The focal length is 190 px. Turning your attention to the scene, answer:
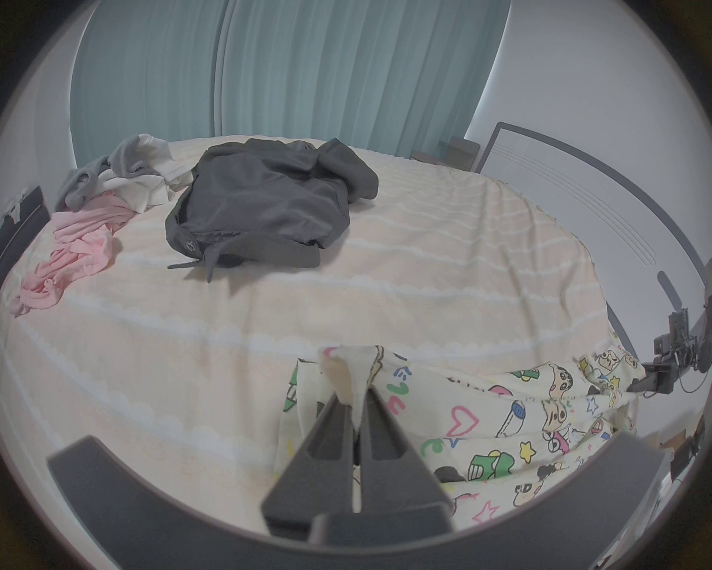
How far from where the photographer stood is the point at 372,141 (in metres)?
1.130

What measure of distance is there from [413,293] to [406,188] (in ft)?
1.389

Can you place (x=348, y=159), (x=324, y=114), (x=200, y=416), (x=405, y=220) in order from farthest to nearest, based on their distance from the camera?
(x=324, y=114) → (x=405, y=220) → (x=348, y=159) → (x=200, y=416)

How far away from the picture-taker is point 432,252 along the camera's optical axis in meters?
0.280

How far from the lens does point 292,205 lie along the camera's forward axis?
0.509 ft

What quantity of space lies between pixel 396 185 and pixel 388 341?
0.477m

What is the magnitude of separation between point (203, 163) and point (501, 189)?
856 mm

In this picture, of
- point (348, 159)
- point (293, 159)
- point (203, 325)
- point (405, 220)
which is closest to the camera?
point (203, 325)

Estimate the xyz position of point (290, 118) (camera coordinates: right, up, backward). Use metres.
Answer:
(-0.402, 1.043, -0.925)

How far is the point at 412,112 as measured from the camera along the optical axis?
3.308ft

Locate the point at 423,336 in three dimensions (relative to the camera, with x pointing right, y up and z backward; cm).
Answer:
(6.3, -4.7, -16.8)

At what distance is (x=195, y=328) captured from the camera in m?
0.127

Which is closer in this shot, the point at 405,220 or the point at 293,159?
the point at 293,159

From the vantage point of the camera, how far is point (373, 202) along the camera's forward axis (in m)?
0.364

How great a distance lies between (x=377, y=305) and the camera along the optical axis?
0.183 meters

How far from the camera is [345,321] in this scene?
0.538 ft

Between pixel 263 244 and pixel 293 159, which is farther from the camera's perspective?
pixel 293 159

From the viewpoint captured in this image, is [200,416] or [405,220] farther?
[405,220]

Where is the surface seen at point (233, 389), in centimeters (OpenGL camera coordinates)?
(-8.3, -7.1, -10.7)

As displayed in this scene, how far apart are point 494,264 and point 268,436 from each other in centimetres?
39.1

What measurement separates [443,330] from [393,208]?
27.2 cm

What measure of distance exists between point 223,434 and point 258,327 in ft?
0.273

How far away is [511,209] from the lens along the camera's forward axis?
18.87 inches
